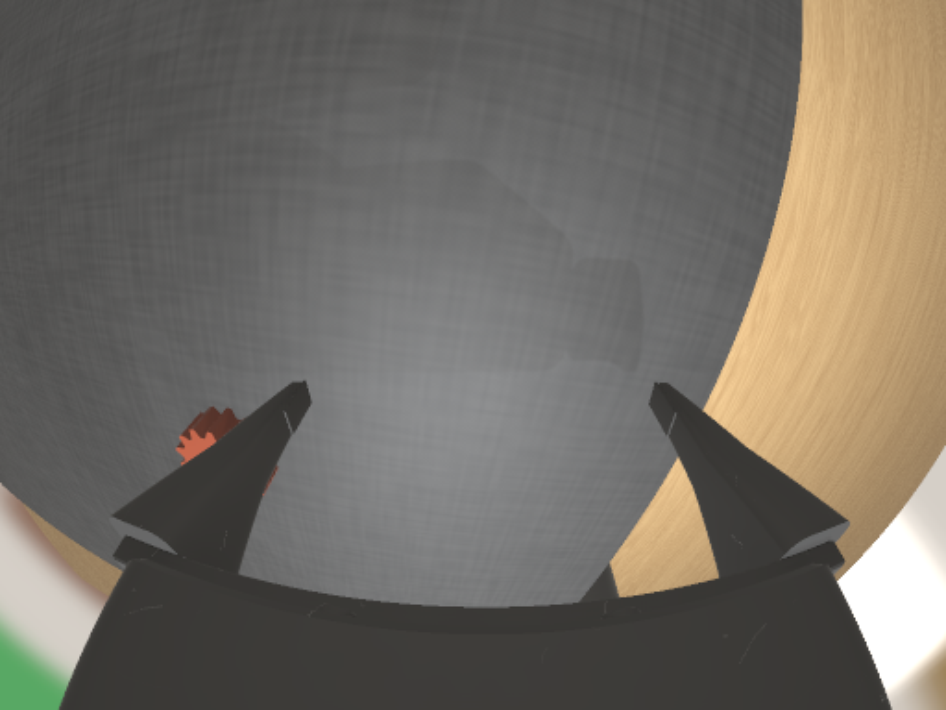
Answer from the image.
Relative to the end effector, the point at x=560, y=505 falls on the right.
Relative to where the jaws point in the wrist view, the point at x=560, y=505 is 6 centimetres down.
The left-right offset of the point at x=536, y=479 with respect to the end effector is 2 centimetres to the right.
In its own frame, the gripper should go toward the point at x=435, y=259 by 1 centimetre to the left and 3 centimetres up.
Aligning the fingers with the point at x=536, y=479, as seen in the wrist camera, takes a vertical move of 5 centimetres down.
